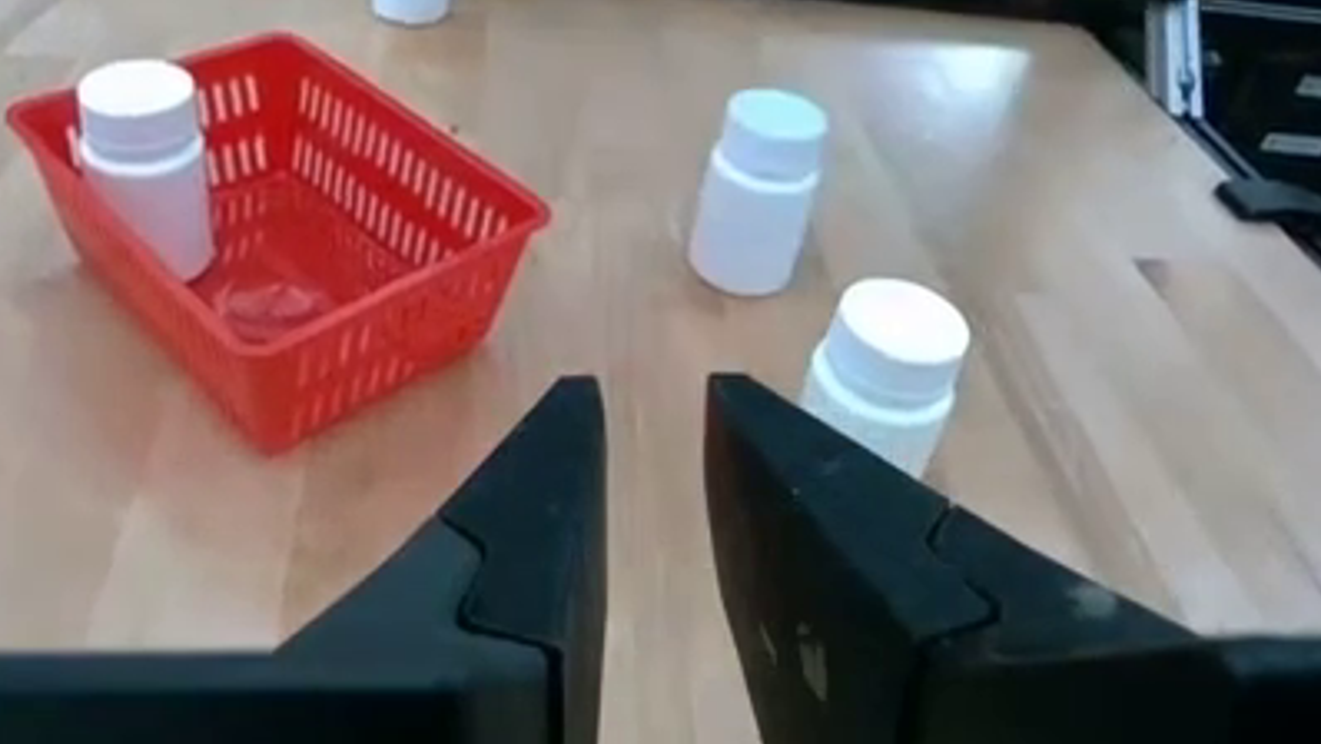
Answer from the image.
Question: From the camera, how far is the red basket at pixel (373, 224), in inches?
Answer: Roughly 15.8 inches

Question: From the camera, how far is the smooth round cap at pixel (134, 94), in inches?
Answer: Roughly 13.5 inches

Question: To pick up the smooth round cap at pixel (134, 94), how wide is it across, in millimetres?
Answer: Roughly 35 millimetres

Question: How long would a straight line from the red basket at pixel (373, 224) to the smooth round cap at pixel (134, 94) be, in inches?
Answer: Roughly 3.9 inches

